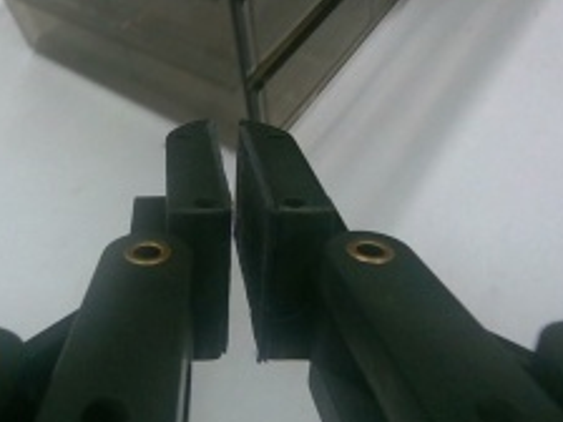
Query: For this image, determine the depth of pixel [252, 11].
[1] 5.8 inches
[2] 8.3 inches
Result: 1
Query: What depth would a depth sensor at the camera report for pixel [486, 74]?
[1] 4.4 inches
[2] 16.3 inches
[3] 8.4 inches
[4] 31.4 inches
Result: 3
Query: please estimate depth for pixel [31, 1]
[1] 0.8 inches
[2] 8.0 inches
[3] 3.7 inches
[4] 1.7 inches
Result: 2
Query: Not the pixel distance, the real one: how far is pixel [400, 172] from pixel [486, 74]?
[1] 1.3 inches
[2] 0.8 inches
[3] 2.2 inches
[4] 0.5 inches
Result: 3
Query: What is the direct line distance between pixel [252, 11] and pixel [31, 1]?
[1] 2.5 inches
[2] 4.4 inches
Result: 2
